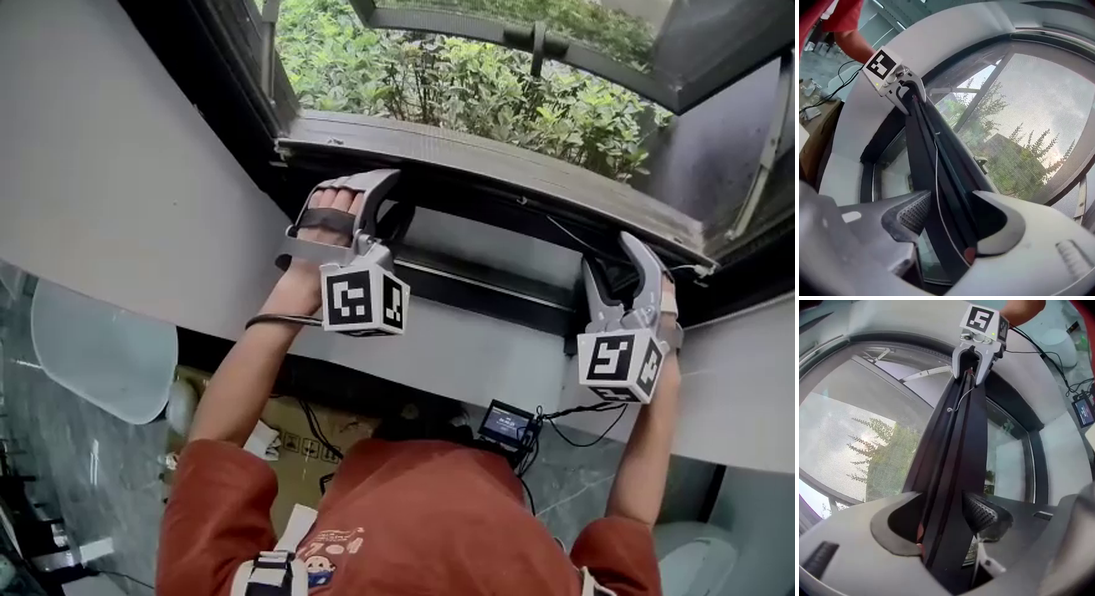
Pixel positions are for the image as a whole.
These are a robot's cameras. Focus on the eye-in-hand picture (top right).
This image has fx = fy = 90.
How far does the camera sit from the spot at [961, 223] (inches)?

It's 3.4 in away.

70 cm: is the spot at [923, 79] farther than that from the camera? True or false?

false

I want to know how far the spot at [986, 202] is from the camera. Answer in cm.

It's roughly 6.5 cm from the lens.

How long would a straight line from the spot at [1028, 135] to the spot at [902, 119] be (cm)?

I'd say 66.0 cm.

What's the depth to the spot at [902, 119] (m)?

0.482 m, roughly.

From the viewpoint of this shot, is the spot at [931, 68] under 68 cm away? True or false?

true

